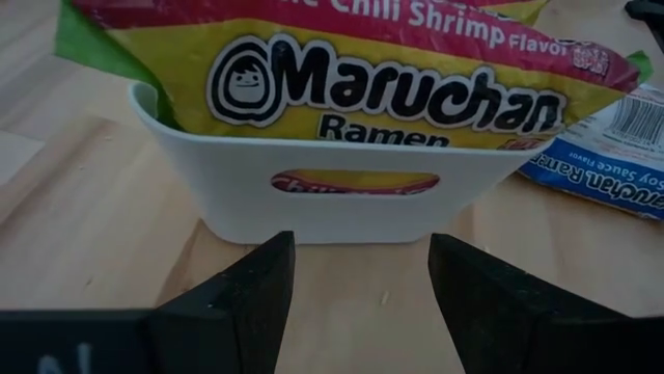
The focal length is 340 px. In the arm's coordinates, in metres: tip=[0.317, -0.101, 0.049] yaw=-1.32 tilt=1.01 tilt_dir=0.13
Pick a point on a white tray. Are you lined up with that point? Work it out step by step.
White tray: at (341, 203)
Going straight down, the gripper lands at: (334, 305)
Offset right in the picture: about -0.006 m, after correcting for the viewing angle (in raw pixels, the point is right of the landing spot)
Offset up in the picture: about 0.020 m
Picture right, in the arm's axes = (cos(yaw), sin(yaw)) = (cos(-1.32), sin(-1.32)) = (0.248, -0.969)
Picture up, in the arm's axes = (-sin(yaw), cos(yaw)) = (0.969, 0.248)
Move = offset right * picture right + offset up * picture up = -0.006 * (0.248, -0.969) + 0.020 * (0.969, 0.248) = (0.018, 0.011) m
Target = tip + move = (0.317, -0.101) + (0.018, 0.011) = (0.335, -0.090) m
Length of the move = sqrt(0.018^2 + 0.011^2) = 0.021 m
Lined up (within 0.02 m)? 0.021 >= 0.02, so no
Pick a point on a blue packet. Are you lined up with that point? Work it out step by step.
Blue packet: at (612, 156)
Going straight down, the gripper lands at: (334, 305)
Offset right in the picture: about 0.160 m
Offset up in the picture: about 0.083 m
Picture right, in the arm's axes = (cos(yaw), sin(yaw)) = (cos(-1.32), sin(-1.32)) = (0.248, -0.969)
Picture up, in the arm's axes = (-sin(yaw), cos(yaw)) = (0.969, 0.248)
Move = offset right * picture right + offset up * picture up = 0.160 * (0.248, -0.969) + 0.083 * (0.969, 0.248) = (0.120, -0.134) m
Target = tip + move = (0.317, -0.101) + (0.120, -0.134) = (0.437, -0.235) m
Length of the move = sqrt(0.120^2 + (-0.134)^2) = 0.180 m
Lined up (within 0.02 m)? 0.180 >= 0.02, so no
